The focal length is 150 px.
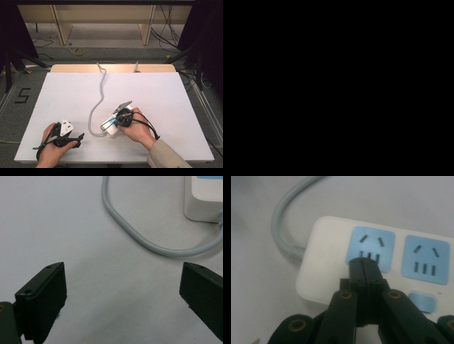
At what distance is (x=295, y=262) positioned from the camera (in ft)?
0.488

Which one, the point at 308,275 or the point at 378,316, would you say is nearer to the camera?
the point at 378,316

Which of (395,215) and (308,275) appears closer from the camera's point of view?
(308,275)

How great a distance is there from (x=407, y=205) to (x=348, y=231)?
80mm

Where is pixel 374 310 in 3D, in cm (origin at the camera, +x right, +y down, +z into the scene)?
(1.6, 2.5, 7.6)

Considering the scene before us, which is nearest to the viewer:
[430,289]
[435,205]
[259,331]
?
[430,289]

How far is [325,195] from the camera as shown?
167 millimetres

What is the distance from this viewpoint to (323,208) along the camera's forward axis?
0.533 feet

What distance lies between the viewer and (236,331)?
0.136 m

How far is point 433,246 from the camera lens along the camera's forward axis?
0.113 metres

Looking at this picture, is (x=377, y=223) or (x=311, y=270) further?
(x=377, y=223)

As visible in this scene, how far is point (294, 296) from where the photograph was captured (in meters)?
0.140

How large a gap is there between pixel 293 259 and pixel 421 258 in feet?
0.373

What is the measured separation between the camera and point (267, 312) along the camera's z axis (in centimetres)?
13.8

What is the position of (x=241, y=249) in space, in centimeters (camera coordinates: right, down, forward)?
(-10.3, -1.1, 15.7)

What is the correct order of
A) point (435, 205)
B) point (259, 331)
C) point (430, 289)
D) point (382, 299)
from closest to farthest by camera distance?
point (382, 299) → point (430, 289) → point (259, 331) → point (435, 205)

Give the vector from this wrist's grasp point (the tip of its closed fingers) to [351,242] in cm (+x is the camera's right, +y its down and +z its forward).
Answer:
(-0.6, -2.0, 0.7)

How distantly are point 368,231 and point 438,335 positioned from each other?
8.7 centimetres

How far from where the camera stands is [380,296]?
71mm

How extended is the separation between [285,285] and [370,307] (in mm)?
96

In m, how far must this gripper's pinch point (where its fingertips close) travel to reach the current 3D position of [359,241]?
0.022

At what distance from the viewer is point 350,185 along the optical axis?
0.168m

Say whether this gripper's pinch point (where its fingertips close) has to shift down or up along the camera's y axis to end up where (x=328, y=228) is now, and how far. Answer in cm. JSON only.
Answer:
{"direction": "up", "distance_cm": 3.2}

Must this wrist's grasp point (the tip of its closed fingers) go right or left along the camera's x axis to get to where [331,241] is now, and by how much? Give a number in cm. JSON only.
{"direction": "left", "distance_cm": 2.1}

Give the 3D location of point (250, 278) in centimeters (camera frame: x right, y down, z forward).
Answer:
(-8.8, 1.8, 14.8)

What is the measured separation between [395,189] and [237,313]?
0.653ft

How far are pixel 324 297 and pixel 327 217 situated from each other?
6.4 cm
